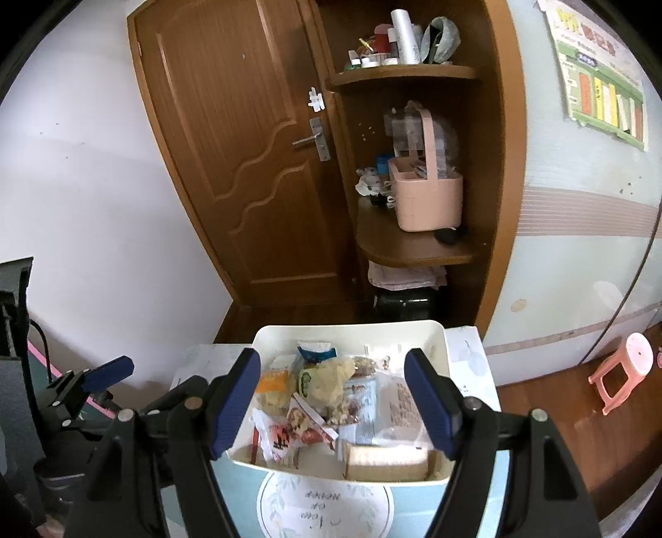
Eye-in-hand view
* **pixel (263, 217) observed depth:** 1.184 m.
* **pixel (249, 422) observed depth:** 0.351 m.
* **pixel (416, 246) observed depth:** 0.586 m.
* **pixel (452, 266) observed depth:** 0.751 m.
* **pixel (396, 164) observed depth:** 0.674 m.
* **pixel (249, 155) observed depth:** 0.971 m.
